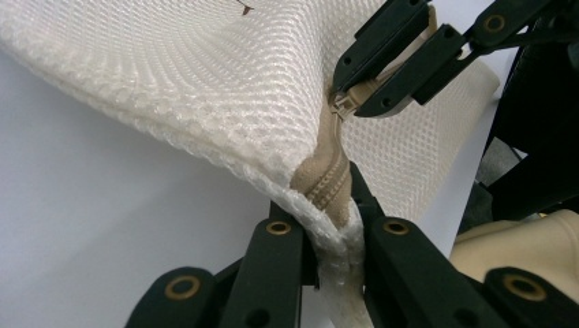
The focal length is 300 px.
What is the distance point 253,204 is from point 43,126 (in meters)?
0.081

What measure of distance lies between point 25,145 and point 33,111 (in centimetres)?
1.5

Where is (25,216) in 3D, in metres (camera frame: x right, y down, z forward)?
(-0.083, 0.016, 0.092)

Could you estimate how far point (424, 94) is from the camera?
0.320 feet

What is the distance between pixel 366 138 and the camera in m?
0.158

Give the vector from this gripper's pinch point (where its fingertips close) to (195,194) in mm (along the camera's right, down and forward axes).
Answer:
(-47, 5, 3)

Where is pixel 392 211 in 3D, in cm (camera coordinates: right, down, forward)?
(4.9, 2.3, 14.2)

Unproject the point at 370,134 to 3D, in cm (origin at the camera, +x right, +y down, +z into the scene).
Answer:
(4.4, -1.6, 16.0)

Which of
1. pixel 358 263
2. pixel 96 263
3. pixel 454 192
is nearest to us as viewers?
pixel 358 263

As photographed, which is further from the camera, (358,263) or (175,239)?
(175,239)

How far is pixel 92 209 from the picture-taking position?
100 millimetres

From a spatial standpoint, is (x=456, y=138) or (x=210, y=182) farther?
(x=456, y=138)

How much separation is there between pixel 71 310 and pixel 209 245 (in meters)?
0.043

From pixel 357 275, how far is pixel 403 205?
85 mm

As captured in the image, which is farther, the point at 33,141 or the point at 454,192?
the point at 454,192

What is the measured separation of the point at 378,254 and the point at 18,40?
0.122 m

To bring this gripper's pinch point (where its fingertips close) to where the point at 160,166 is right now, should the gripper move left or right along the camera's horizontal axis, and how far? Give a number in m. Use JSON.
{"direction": "left", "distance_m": 0.061}

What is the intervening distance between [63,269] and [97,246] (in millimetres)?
10

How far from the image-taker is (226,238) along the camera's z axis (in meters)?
0.113

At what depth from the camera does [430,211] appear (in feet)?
0.528

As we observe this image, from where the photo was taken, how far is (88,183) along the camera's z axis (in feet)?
0.340

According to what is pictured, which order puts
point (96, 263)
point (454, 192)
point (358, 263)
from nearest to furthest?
1. point (358, 263)
2. point (96, 263)
3. point (454, 192)

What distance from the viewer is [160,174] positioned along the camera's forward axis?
11.5cm

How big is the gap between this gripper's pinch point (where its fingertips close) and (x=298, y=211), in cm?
4.3

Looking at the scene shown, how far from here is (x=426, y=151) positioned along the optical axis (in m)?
0.171

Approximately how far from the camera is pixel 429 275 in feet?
0.174

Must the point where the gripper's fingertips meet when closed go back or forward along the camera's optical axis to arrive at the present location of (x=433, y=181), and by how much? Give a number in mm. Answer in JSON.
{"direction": "forward", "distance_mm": 54}
